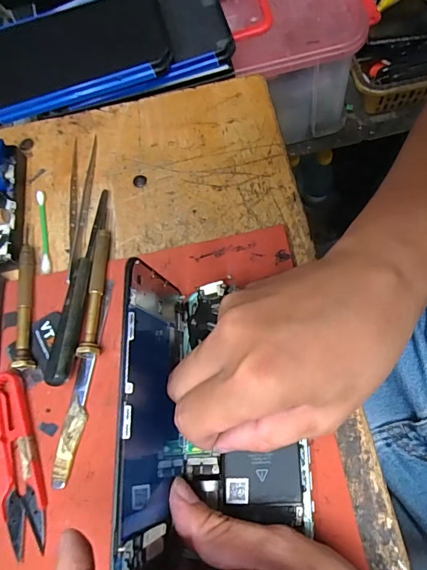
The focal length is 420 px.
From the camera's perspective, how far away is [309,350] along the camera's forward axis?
0.601ft

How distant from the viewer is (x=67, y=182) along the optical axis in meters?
0.341

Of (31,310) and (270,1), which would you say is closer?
(31,310)

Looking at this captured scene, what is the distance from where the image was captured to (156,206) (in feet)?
1.062

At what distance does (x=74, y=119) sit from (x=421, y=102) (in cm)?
41.6

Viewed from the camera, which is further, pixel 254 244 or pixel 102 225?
pixel 102 225

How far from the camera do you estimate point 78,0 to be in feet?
1.241

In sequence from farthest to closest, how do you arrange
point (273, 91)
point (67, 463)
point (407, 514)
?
point (273, 91), point (407, 514), point (67, 463)

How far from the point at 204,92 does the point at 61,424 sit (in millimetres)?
274

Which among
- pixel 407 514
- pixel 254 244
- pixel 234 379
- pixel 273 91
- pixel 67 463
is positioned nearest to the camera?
pixel 234 379

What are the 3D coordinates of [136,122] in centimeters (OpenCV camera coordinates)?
(-6.2, -13.6, 35.2)

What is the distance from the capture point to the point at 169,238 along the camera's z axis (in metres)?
0.313

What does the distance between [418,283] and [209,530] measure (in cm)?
15.8

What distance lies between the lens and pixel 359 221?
232 mm

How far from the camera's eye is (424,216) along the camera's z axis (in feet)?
0.692

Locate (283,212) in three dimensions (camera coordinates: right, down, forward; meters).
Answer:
(0.053, -0.054, 0.305)

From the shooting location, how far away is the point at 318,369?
18.2cm

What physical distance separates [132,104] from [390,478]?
0.414m

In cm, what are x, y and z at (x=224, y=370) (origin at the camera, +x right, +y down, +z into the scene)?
(0.6, 3.7, 18.8)

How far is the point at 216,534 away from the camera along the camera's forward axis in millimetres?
208

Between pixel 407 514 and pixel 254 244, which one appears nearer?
pixel 254 244

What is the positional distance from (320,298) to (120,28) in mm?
320

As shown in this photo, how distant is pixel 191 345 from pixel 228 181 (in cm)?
13.0
